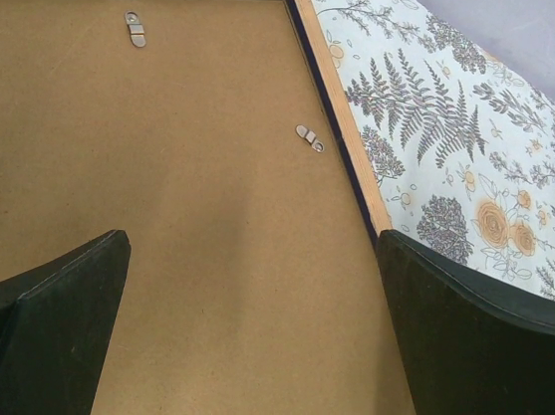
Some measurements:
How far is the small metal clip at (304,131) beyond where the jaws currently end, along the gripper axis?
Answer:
It's 12.1 centimetres.
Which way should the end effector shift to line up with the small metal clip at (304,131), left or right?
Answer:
Right, I think.
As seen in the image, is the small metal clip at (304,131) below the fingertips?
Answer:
No.
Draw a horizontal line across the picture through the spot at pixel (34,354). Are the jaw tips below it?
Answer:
No.
